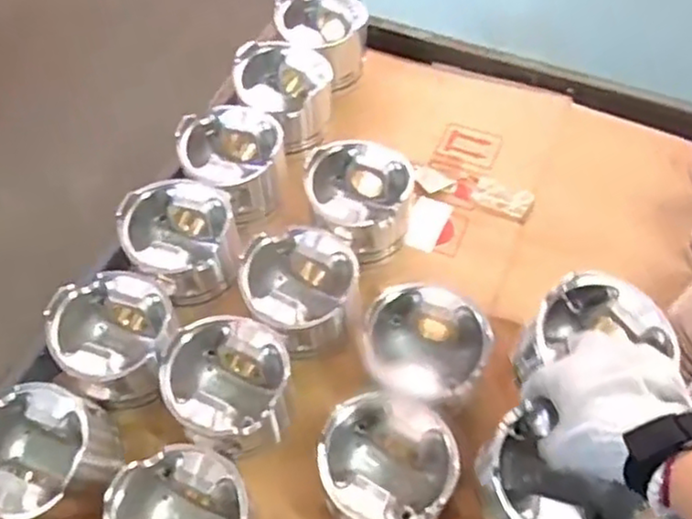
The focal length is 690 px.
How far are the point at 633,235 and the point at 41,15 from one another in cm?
153.7

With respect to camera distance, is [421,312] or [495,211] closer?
[421,312]

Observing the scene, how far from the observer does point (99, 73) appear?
1.60 metres

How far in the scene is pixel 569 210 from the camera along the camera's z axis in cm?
80.9

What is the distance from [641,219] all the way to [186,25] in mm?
1337

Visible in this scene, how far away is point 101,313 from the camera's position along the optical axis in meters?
0.68

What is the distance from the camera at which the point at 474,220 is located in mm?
790

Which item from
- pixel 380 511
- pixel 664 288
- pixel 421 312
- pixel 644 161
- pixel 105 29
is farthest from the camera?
pixel 105 29

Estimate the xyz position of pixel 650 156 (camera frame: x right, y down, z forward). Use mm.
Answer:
(362, -122, 833)

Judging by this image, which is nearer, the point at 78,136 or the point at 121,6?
the point at 78,136

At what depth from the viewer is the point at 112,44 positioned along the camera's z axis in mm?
1671

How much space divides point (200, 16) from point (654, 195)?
1.36 metres

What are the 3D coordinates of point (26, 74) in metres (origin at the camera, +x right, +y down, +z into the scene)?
(-0.748, -0.433, 1.606)

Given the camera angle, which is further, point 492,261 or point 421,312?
point 492,261

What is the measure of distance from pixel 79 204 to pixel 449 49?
0.91 metres

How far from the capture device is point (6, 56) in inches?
64.37

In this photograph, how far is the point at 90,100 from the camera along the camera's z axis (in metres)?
1.56

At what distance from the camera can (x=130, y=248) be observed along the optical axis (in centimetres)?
67.4

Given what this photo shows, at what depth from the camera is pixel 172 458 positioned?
57.7 centimetres

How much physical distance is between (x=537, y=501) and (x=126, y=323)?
0.41 meters

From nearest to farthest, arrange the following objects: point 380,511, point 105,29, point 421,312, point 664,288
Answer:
1. point 380,511
2. point 421,312
3. point 664,288
4. point 105,29

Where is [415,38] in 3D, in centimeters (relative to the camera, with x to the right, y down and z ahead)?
(9.2, -29.3, 92.3)

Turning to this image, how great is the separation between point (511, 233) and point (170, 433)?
0.42 m
